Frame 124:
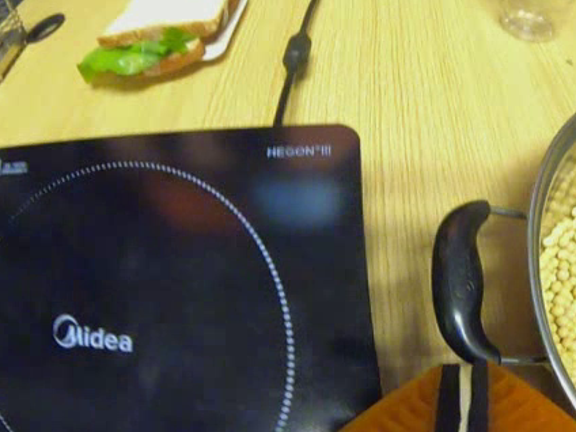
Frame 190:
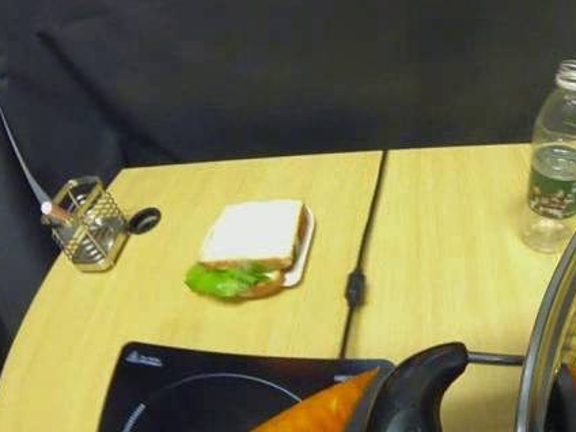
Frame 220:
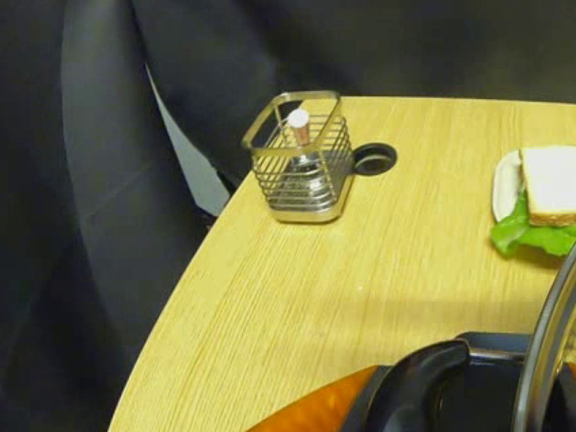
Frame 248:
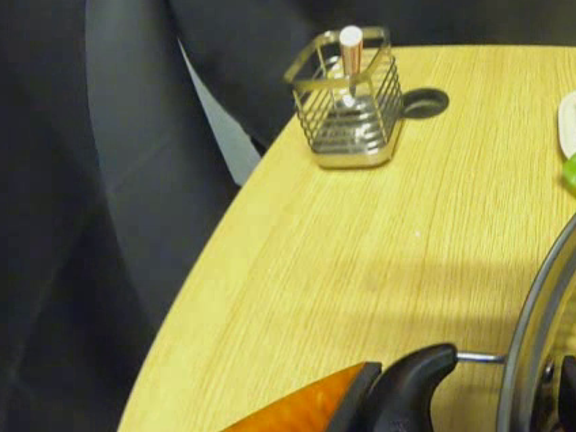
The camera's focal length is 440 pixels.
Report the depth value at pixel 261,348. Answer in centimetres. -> 33.9 centimetres.
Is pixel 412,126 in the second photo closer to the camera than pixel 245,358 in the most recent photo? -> No.
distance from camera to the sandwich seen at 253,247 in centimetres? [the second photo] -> 43.0 centimetres.
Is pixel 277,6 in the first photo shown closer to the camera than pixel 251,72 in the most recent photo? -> Yes.
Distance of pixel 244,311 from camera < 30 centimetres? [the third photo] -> No.
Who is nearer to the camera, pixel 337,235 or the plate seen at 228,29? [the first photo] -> Pixel 337,235.
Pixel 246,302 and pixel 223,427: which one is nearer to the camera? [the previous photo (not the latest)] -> Pixel 223,427.
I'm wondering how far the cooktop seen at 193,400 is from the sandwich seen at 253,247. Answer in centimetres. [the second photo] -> 18.2 centimetres.
